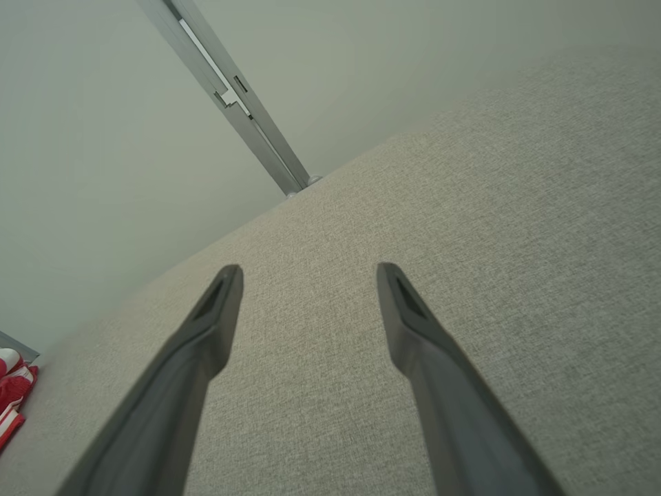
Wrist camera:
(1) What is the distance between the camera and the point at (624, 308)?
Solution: The camera is 17.6 cm from the point at (624, 308).
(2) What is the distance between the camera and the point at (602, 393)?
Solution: The camera is 15.8 cm from the point at (602, 393).
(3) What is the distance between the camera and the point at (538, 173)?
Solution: The camera is 26.2 cm from the point at (538, 173).
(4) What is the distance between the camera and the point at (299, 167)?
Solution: The camera is 69.7 cm from the point at (299, 167).
